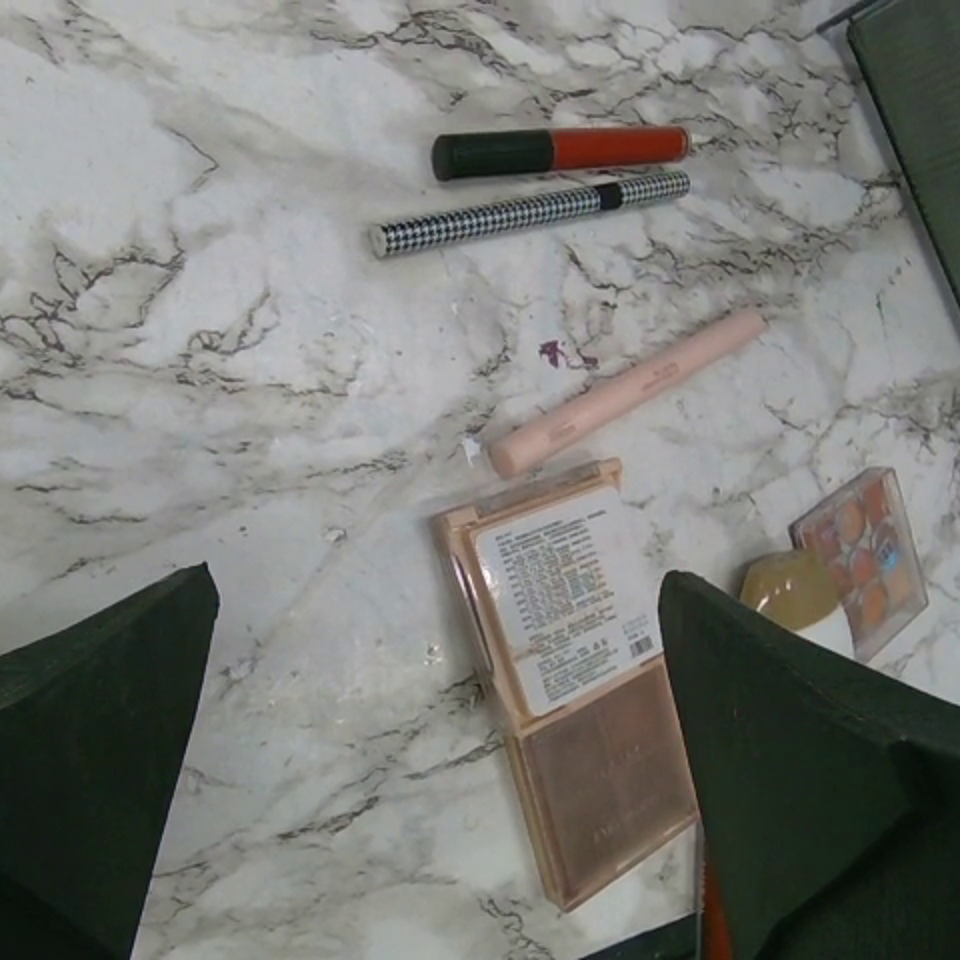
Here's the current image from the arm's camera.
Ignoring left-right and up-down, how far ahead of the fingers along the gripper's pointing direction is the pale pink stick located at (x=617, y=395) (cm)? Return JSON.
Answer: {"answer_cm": 11.8}
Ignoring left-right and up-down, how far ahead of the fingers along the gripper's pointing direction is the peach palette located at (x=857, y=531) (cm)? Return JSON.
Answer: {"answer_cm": 11.7}
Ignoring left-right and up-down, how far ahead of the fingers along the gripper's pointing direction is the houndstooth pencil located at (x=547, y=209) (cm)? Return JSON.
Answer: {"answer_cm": 15.1}
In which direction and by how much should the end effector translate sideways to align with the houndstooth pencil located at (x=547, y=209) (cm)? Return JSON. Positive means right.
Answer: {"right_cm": 3.2}
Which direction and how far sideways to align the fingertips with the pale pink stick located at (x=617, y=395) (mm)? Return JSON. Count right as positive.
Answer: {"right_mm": 58}
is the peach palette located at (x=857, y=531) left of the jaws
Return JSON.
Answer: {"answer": false}
